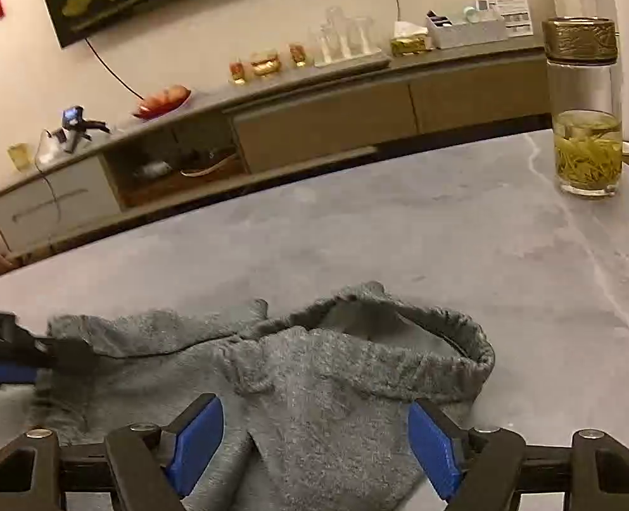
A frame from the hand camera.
- range to the point at (369, 121) (centimeters): 146
- the point at (621, 196) camera depth (centimeters): 34
- camera-to-point at (450, 458) distance (centimeters): 9
- the point at (526, 289) distance from lens (centimeters): 28
- camera distance difference the point at (380, 49) vs the point at (169, 228) (centimeters): 100
